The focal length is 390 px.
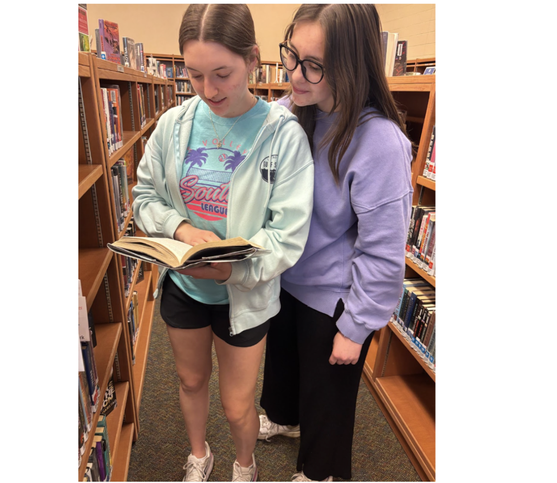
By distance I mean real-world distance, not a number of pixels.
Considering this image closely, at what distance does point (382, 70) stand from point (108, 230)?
1016 mm

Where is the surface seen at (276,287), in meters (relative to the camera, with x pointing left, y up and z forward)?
(0.01, -0.15, 1.24)

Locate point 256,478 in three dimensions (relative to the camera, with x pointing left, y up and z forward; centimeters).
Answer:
(9, -96, 158)

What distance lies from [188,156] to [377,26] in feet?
2.04

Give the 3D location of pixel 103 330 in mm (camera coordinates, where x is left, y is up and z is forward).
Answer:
(659, -337, 1475)

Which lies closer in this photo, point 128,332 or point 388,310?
point 388,310

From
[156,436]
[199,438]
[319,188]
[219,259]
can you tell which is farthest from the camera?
[156,436]

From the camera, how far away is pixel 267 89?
18.5 ft

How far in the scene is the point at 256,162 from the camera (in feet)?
3.55

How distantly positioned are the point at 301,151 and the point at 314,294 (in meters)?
0.47

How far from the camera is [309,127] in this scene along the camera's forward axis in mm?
1205

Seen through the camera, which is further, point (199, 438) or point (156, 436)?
point (156, 436)

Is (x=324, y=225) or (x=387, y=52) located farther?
(x=387, y=52)

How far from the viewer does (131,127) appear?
2.65 m

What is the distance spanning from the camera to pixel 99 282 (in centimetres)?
117

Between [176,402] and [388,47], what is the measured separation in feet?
7.23

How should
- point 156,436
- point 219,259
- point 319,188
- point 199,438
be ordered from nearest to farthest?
point 219,259, point 319,188, point 199,438, point 156,436

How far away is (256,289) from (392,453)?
1.24m

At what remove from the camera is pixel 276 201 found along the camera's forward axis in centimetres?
109

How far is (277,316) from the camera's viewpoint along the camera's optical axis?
1.52 meters

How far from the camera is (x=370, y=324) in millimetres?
1161

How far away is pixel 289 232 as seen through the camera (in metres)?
1.06

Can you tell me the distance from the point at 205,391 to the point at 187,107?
100cm
